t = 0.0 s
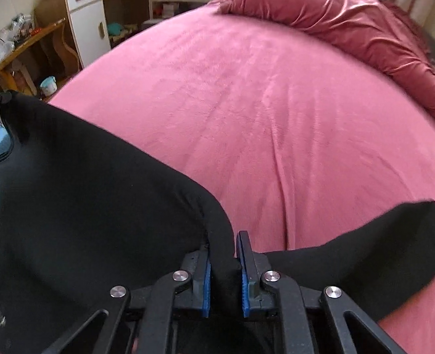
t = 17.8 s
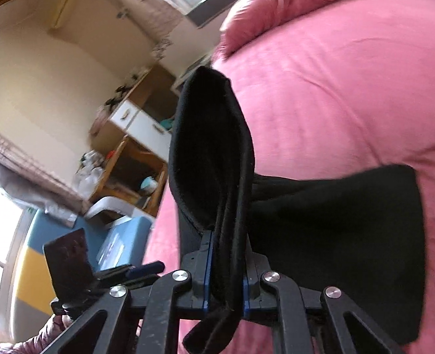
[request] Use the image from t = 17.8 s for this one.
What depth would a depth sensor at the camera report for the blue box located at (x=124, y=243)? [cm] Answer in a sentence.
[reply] The distance from the camera to the blue box located at (x=124, y=243) is 98.3 cm.
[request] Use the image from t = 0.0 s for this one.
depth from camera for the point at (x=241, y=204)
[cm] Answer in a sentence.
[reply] From the lens, the point at (x=241, y=204) is about 21.4 cm away.
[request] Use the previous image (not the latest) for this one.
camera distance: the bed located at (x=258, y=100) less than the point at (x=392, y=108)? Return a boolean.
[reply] True
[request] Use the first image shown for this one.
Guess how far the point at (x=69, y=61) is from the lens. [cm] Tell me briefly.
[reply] The depth at the point at (x=69, y=61) is 91.0 cm.
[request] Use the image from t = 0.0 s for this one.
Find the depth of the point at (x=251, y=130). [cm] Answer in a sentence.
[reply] The point at (x=251, y=130) has a depth from the camera of 27.2 cm.
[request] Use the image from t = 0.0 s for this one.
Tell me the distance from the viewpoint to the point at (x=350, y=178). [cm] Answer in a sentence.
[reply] The camera is separated from the point at (x=350, y=178) by 24.3 cm.
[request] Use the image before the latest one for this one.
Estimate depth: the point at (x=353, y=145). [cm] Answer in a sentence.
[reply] The camera sees the point at (x=353, y=145) at a depth of 28.0 cm.
